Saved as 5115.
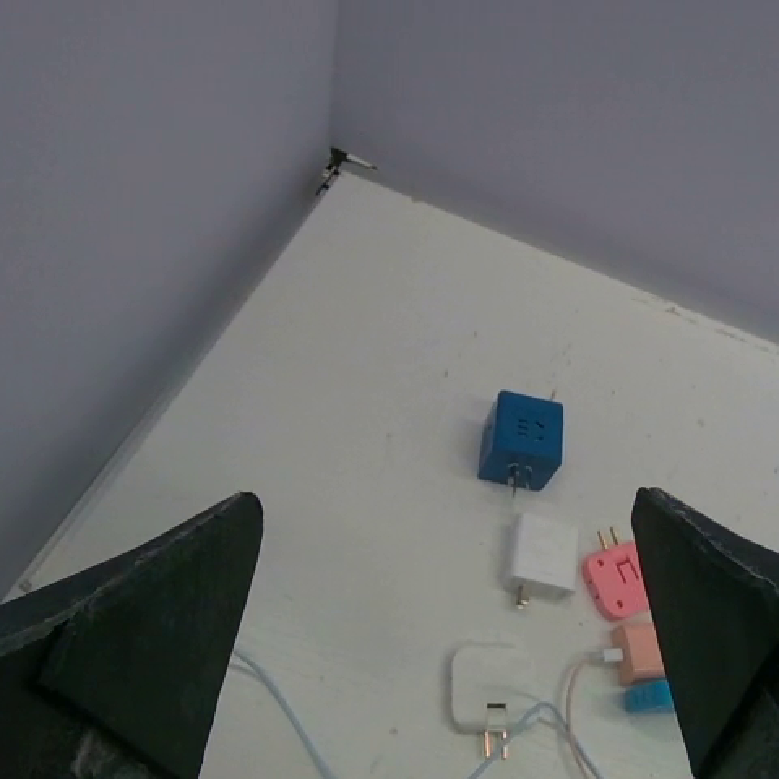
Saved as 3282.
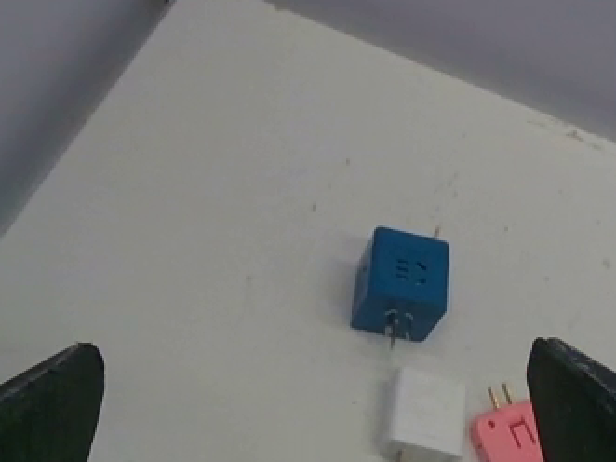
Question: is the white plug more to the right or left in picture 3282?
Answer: Right

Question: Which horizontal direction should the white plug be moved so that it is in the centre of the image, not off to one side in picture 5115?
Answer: Left

